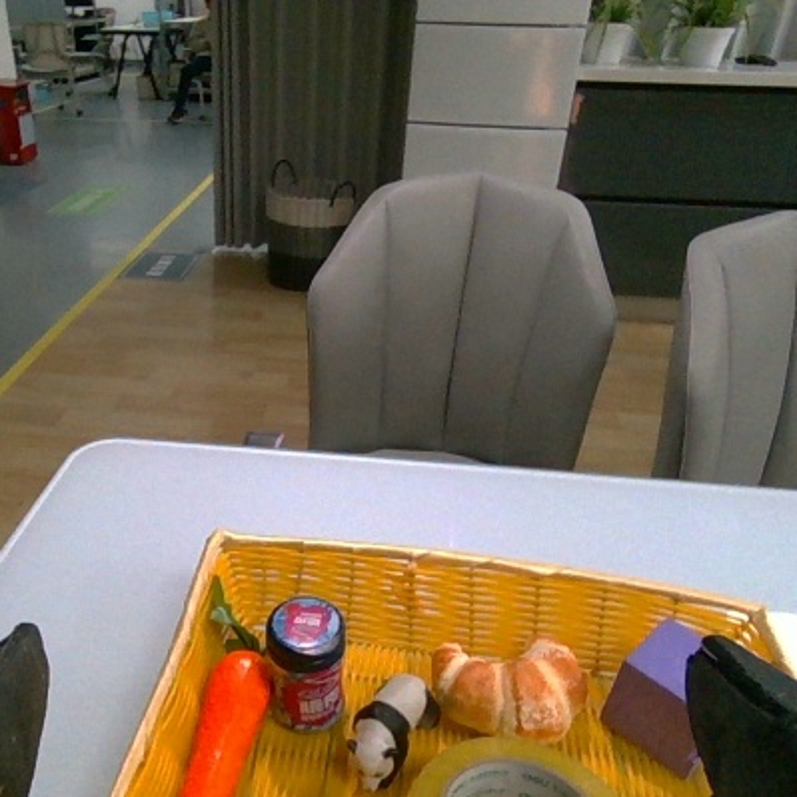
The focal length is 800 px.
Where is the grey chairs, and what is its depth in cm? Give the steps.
Position in the image: (458, 322)
Edge pixels: (309, 304), (613, 330)
Apparent size = √((613 - 309)² + (330 - 304)²) = 305 px
True size ≈ 37.8 cm
Distance = focal length · true size / apparent size = 800 · 37.8 / 305 = 99.1 cm
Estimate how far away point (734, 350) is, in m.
0.956
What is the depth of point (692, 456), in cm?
97.7
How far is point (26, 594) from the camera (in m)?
0.651
